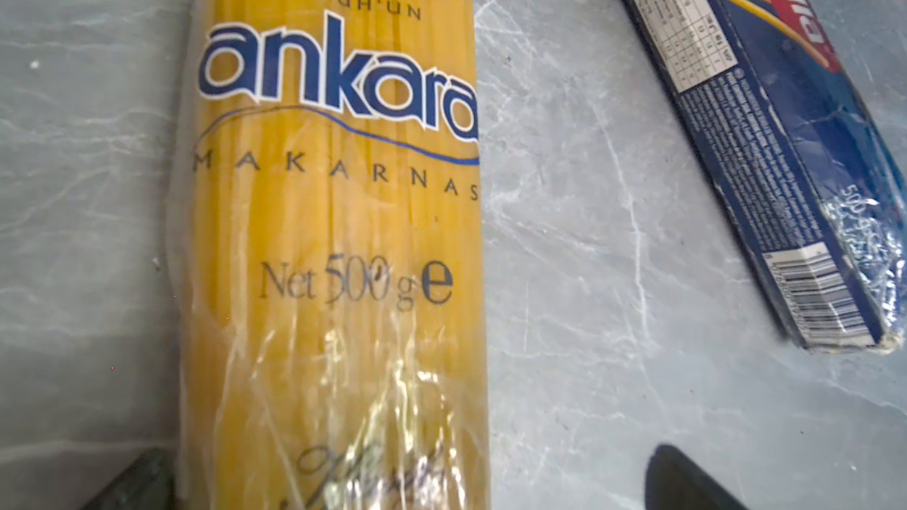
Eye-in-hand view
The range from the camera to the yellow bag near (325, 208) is 106 millimeters.
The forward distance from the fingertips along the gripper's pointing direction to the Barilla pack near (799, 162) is 103 millimeters.
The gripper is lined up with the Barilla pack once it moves 145 millimeters to the right and 18 millimeters up.
